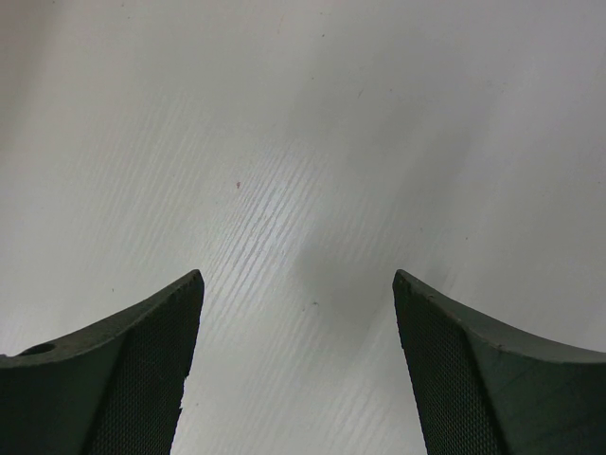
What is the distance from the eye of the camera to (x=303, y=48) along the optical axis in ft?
0.695

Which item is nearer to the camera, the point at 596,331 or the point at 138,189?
the point at 596,331

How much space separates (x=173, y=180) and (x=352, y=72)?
0.409 feet

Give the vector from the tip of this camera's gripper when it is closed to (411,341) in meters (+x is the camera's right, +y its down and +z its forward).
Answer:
(0.039, 0.017, -0.025)

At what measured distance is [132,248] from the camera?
0.237 metres

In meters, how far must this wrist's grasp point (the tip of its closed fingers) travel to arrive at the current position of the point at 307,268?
0.064

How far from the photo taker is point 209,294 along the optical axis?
22.6 centimetres

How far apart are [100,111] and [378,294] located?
21.1 centimetres

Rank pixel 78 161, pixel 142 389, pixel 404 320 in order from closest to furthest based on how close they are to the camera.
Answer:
pixel 142 389 → pixel 404 320 → pixel 78 161

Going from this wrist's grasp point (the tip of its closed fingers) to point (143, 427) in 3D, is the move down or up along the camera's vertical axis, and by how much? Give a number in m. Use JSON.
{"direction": "down", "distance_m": 0.029}

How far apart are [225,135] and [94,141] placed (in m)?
0.093

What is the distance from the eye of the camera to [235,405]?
223mm

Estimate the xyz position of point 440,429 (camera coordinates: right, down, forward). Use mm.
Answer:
(38, 54, 99)

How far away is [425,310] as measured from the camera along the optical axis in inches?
4.30

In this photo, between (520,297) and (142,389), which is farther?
(520,297)

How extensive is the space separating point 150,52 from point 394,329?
22.5cm

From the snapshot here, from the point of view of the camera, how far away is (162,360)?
105 mm

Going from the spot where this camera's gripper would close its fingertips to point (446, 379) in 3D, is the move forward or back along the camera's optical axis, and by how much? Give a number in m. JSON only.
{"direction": "back", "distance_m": 0.055}

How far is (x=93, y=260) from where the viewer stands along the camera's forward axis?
24.3 cm

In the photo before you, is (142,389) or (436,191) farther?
(436,191)

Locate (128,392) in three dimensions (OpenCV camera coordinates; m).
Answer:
(-0.040, 0.038, 0.085)

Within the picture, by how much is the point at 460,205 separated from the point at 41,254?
0.271 metres

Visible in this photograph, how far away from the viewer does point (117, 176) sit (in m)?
0.238

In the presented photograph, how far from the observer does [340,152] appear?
208 mm

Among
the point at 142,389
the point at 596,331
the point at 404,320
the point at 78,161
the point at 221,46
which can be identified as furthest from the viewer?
the point at 78,161

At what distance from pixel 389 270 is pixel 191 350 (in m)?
0.114

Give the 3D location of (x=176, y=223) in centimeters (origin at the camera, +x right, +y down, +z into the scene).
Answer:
(-7.7, -0.3, 23.0)
